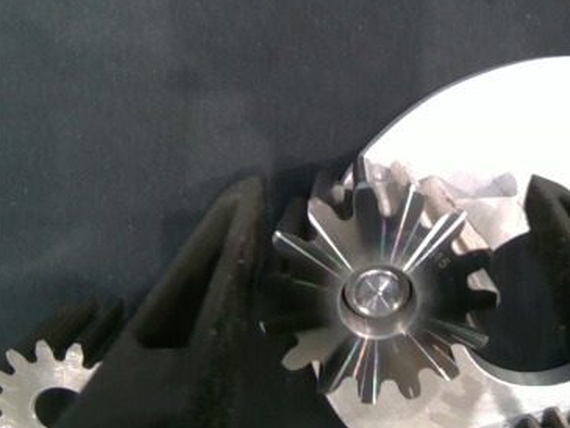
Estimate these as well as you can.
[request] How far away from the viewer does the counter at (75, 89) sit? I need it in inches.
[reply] 5.4in
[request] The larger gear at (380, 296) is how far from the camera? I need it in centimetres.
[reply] 10.9cm
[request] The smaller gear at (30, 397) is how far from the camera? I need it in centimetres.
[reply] 13.6cm
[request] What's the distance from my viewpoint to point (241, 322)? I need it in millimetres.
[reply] 98mm
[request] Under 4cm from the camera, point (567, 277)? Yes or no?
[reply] No
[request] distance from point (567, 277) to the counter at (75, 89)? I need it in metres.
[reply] 0.126m
